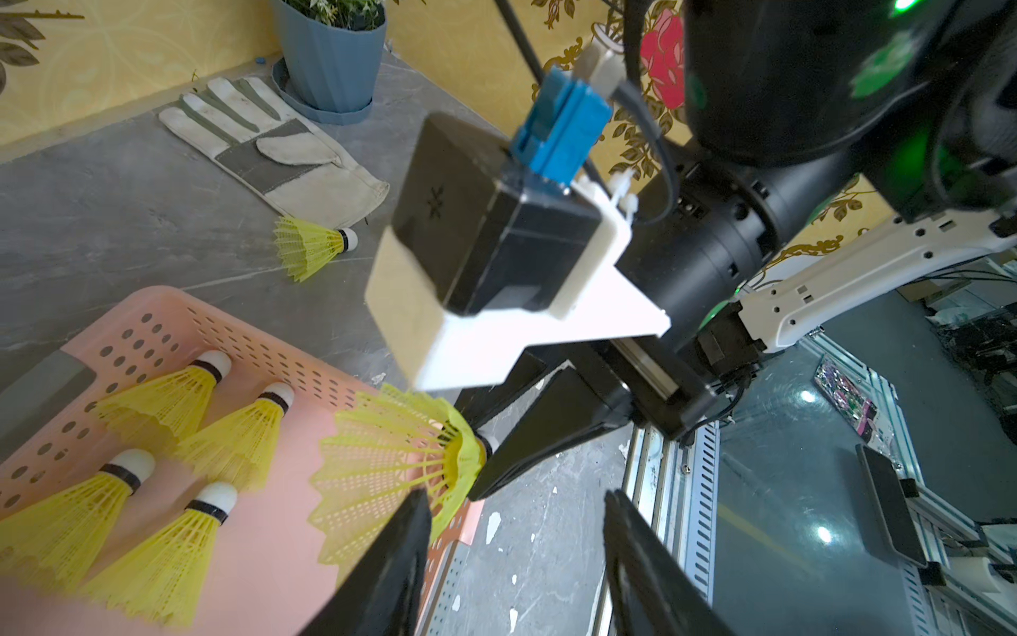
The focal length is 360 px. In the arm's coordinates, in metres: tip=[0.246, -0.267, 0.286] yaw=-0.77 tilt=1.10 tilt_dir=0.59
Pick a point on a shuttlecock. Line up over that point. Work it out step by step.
Shuttlecock: at (153, 414)
Going straight down, the gripper lands at: (392, 544)
Offset right in the picture ~ -0.182 m
Offset up in the picture ~ 0.070 m
Picture right, in the arm's axes = (cos(yaw), sin(yaw)) = (cos(-0.77), sin(-0.77)) = (0.718, -0.696)
Picture up, in the arm's axes = (-sin(yaw), cos(yaw)) = (0.696, 0.718)
Move = offset right * picture right + offset up * picture up = -0.182 * (0.718, -0.696) + 0.070 * (0.696, 0.718) = (-0.082, 0.177) m
Target = tip + move = (0.246, -0.267) + (-0.082, 0.177) = (0.164, -0.090) m
Distance to move = sqrt((-0.082)**2 + 0.177**2) = 0.195 m
Lined up to begin with (within 0.02 m)? 0.195 >= 0.02, so no
